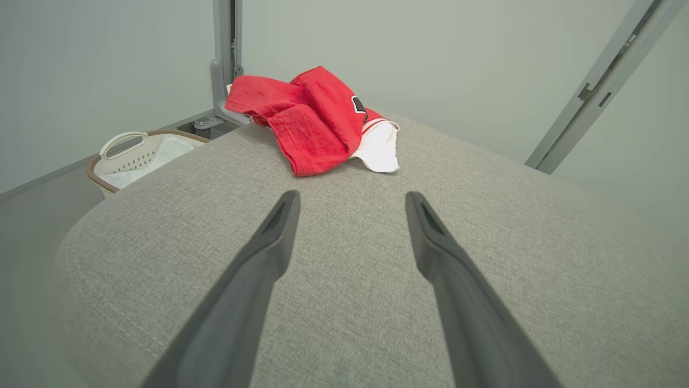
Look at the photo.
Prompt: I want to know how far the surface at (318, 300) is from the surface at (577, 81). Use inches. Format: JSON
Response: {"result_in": 30.2}

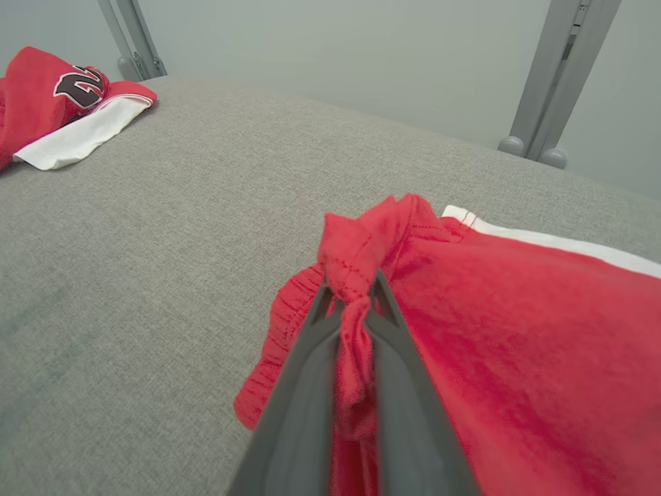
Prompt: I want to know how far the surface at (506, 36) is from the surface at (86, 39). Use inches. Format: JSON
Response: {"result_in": 37.8}

